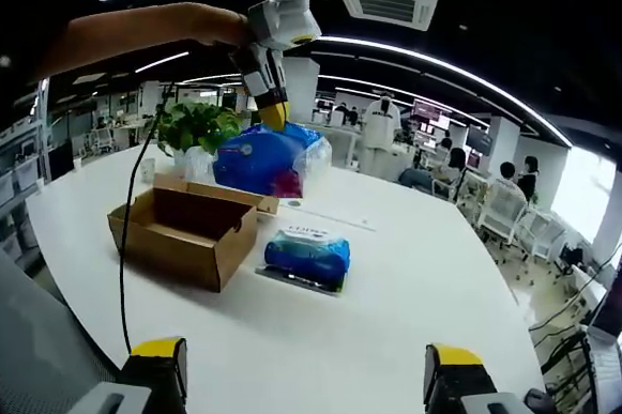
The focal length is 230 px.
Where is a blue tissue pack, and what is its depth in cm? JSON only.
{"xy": [312, 254], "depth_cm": 38.0}
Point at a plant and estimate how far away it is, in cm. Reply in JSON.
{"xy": [191, 124], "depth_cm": 62.5}
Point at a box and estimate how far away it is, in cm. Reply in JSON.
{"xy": [191, 229], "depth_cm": 47.6}
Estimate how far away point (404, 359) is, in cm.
27.4
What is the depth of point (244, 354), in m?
0.260
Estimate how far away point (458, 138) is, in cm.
472.1
